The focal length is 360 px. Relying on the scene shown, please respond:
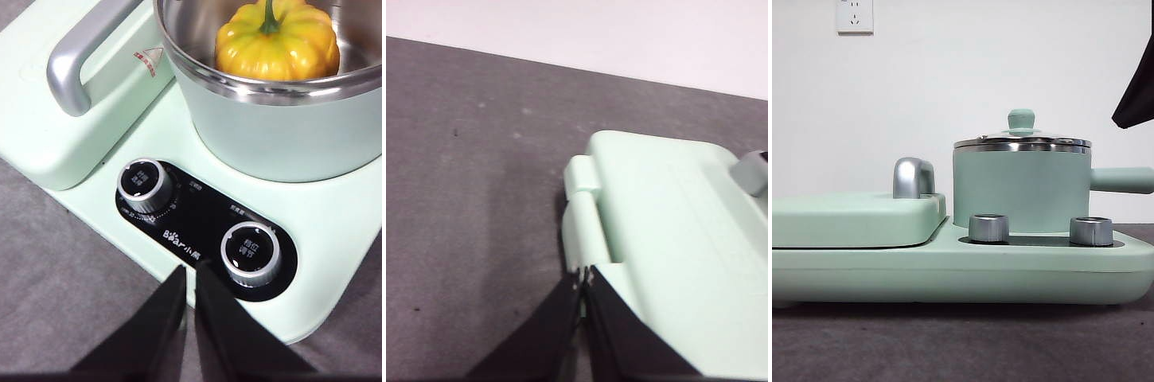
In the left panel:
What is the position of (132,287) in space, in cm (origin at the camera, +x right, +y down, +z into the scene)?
(-4.6, 7.6, 28.4)

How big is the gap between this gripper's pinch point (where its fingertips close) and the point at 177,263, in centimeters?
10.4

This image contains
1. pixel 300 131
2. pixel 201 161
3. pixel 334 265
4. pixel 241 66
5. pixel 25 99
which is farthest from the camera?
pixel 25 99

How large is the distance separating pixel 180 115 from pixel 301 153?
0.11 meters

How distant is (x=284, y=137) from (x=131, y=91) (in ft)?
0.42

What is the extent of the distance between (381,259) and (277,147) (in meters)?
0.12

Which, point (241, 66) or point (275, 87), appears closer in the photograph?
point (275, 87)

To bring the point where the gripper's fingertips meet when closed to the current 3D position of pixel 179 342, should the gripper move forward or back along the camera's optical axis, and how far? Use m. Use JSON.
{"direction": "back", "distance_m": 0.023}

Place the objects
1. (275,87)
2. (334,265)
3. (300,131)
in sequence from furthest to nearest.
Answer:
(334,265) → (300,131) → (275,87)

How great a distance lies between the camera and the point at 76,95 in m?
0.24

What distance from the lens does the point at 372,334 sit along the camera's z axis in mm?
234

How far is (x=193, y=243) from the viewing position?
228 mm

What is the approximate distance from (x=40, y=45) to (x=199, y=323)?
11.26 inches

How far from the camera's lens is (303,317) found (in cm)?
19.6

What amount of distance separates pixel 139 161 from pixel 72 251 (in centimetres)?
12.0

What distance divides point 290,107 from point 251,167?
0.07 m

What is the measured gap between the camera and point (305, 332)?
19.3cm

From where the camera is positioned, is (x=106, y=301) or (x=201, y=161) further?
(x=106, y=301)

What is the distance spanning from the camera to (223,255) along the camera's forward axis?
202 mm

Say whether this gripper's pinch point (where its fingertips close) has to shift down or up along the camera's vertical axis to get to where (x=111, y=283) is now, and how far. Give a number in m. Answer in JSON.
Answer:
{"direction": "down", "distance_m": 0.045}

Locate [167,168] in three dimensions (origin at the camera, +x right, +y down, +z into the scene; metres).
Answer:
(-0.017, -0.016, 0.259)

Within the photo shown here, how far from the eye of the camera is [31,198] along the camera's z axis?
34.6cm

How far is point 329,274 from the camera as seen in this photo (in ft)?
0.67

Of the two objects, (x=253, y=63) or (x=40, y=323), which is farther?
(x=40, y=323)

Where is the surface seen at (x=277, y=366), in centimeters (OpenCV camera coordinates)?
(1.6, 3.3, 6.8)

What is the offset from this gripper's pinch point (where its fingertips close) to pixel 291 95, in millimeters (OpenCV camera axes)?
(45, -72, 38)

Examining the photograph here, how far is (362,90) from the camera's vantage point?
0.519ft
